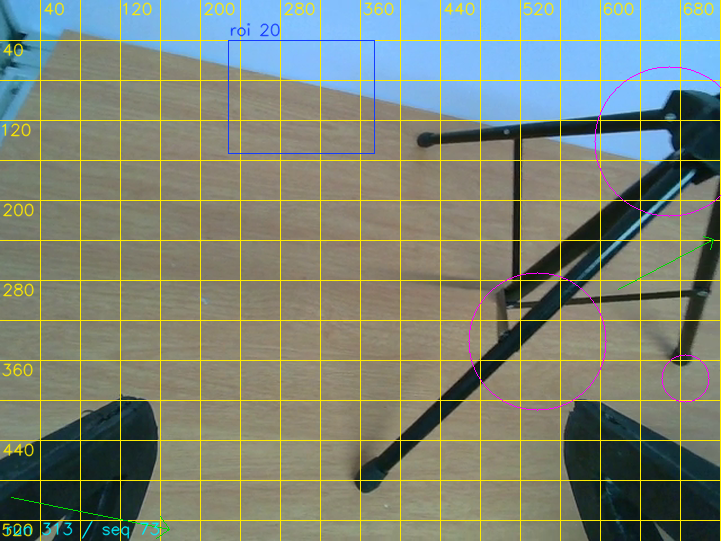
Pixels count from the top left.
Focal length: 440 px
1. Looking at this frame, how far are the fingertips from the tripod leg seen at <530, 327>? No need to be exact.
I estimate 218 mm.
